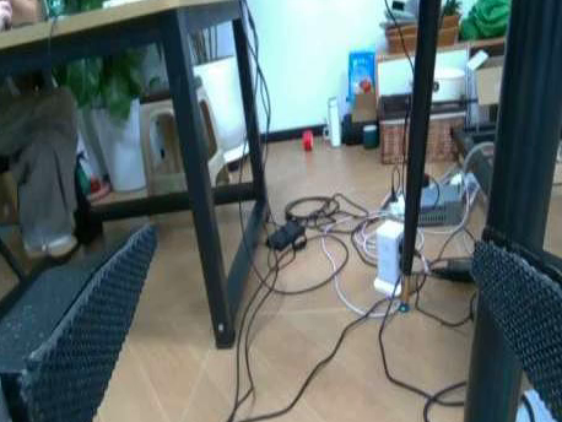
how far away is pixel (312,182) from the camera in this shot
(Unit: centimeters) It's 212.0 centimeters away.
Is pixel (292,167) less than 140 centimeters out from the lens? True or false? False
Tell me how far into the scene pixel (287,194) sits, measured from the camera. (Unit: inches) Roughly 80.7 inches from the viewpoint.
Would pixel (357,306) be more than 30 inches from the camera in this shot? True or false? True
